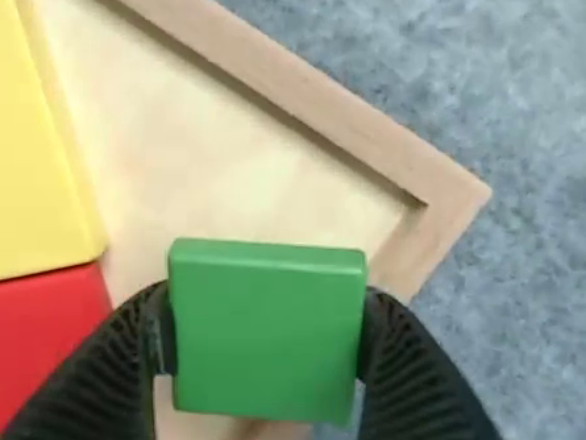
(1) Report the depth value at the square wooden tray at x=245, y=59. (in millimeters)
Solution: Roughly 117 mm.
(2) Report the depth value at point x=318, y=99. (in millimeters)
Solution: Roughly 120 mm.
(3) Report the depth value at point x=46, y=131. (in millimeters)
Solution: Roughly 120 mm.
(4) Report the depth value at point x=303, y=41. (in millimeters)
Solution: Roughly 125 mm.
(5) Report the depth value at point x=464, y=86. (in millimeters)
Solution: Roughly 128 mm.
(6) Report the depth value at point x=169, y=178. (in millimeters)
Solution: Roughly 131 mm.
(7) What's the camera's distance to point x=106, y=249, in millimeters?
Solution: The depth is 136 mm.
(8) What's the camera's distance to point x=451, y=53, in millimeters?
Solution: It's roughly 126 mm from the lens.
